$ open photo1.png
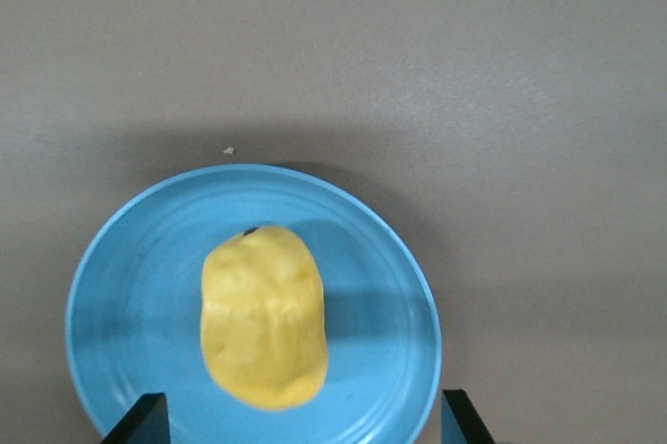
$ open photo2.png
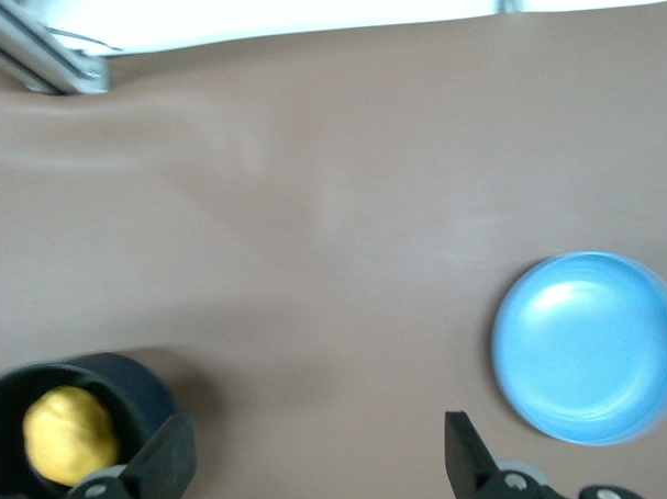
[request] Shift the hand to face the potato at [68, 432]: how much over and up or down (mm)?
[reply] 234 millimetres to the left and 113 millimetres down, then it's aligned.
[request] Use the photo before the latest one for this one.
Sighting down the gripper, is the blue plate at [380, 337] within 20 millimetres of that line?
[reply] no
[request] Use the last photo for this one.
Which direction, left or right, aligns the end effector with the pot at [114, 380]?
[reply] For the pot at [114, 380], it's left.
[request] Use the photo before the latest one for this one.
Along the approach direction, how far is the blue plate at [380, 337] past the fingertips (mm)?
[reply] Approx. 88 millimetres.
